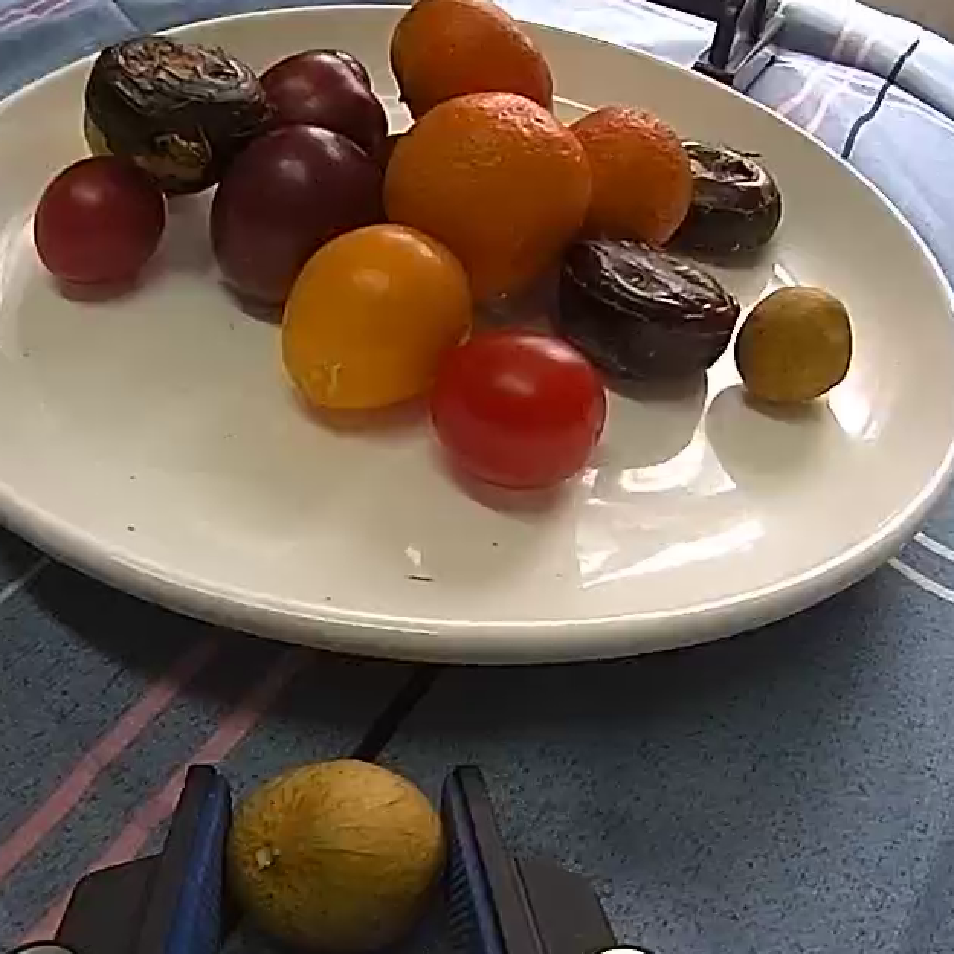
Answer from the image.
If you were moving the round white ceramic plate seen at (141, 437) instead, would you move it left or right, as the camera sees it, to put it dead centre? Right.
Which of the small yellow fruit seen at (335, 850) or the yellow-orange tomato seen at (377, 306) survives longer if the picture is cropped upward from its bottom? The yellow-orange tomato.
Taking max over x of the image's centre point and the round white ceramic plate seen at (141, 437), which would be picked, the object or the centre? The centre.
